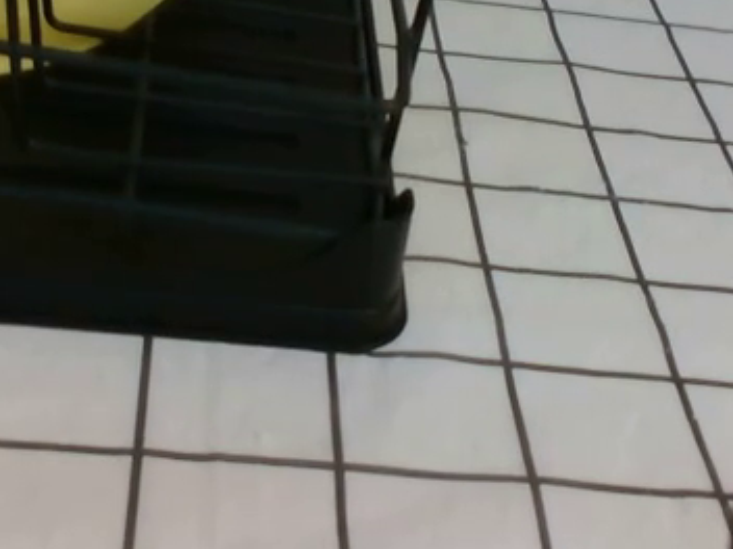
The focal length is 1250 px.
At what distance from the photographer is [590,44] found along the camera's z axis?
21.16 inches

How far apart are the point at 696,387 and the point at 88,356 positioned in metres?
0.184

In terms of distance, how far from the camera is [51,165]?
38.3 centimetres

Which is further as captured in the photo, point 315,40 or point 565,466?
point 315,40

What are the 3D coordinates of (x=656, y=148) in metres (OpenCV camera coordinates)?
(0.111, -0.049, 0.487)

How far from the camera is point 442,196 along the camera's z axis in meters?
0.438

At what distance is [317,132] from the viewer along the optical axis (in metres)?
0.425

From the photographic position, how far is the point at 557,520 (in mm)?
345

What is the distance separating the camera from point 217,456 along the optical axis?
1.098 feet

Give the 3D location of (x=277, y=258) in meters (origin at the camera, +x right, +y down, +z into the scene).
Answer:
(-0.026, -0.005, 0.373)

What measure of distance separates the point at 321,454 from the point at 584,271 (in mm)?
127

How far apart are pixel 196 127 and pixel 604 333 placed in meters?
0.148

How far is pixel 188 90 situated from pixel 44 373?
125 millimetres

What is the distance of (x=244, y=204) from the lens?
390 millimetres

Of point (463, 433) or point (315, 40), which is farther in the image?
point (315, 40)

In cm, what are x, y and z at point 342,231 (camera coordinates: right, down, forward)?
(-0.7, -1.3, 37.9)

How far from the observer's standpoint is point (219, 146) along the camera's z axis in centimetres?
40.8

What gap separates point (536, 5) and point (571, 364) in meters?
0.220

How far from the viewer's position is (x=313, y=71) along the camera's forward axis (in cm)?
45.7

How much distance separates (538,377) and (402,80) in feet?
0.329

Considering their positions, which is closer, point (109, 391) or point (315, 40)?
point (109, 391)
